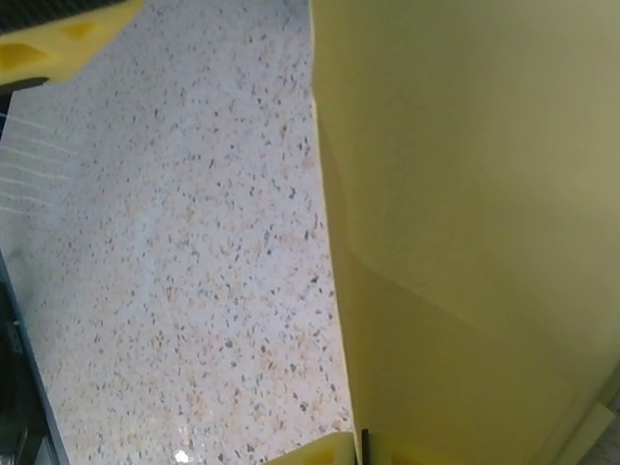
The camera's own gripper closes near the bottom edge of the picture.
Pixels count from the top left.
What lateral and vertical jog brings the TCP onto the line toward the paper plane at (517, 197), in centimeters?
right: 3.2 cm and up: 4.2 cm

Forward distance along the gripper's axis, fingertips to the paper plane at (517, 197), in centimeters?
approximately 3.2 cm

